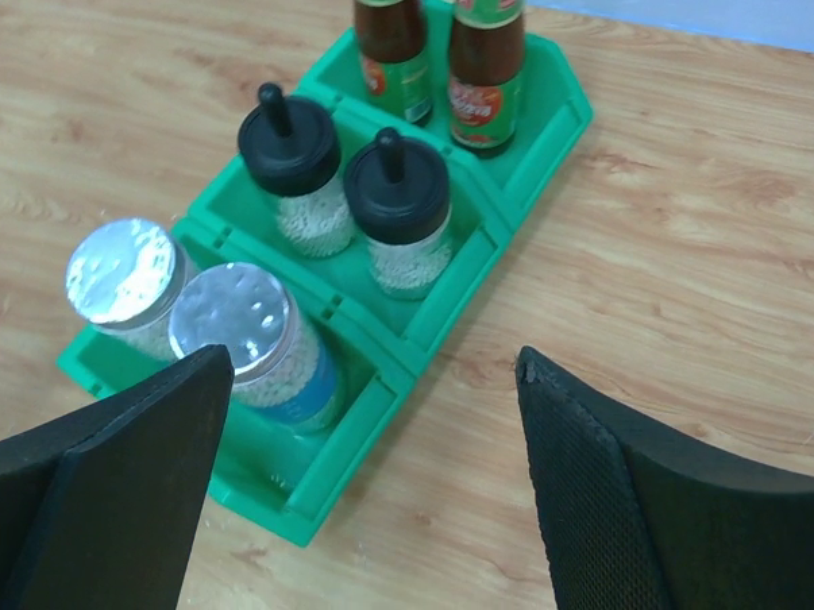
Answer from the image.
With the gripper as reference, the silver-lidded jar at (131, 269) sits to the left.
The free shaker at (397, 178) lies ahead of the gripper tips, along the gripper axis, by 173 mm.
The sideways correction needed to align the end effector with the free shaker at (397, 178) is 10 mm to the right.
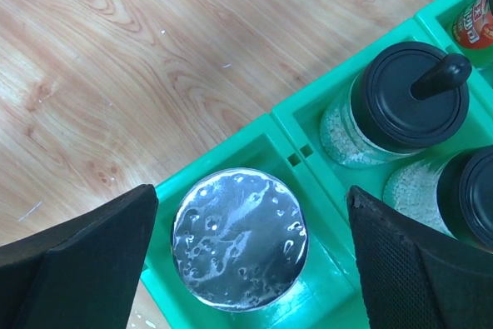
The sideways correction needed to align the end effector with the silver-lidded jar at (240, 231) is 3 mm to the left.
